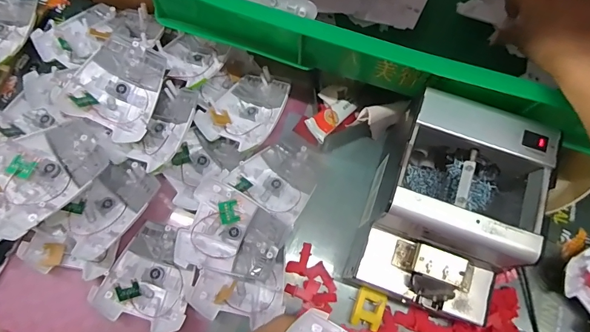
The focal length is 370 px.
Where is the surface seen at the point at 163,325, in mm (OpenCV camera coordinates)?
(-139, 167, 393)

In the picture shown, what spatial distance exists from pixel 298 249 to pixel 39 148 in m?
0.30

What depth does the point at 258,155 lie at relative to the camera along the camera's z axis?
0.46 meters

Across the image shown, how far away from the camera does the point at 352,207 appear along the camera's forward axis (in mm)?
444

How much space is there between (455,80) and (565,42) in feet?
0.27

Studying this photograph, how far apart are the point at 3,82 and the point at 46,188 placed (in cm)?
20.0

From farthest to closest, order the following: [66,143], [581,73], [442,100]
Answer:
[66,143] → [442,100] → [581,73]

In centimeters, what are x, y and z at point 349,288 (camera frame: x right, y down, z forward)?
(6.2, 13.9, 42.7)

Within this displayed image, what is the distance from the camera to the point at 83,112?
41.2cm

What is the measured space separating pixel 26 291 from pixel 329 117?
15.28 inches

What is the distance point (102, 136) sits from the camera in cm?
42.9

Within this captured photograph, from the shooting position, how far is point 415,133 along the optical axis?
0.33m

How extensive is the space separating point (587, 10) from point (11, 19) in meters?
0.64

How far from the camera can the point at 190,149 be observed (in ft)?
1.51

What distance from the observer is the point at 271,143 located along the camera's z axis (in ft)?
1.53

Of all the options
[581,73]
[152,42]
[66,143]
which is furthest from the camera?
[152,42]

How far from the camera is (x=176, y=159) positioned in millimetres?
453

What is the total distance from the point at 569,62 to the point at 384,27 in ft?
0.58

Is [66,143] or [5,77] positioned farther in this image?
[5,77]

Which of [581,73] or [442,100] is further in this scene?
[442,100]

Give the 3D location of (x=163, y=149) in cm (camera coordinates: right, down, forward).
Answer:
(-14.2, -1.7, 40.4)

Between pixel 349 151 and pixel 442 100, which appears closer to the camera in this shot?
pixel 442 100

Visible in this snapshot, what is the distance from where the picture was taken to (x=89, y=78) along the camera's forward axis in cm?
41.9
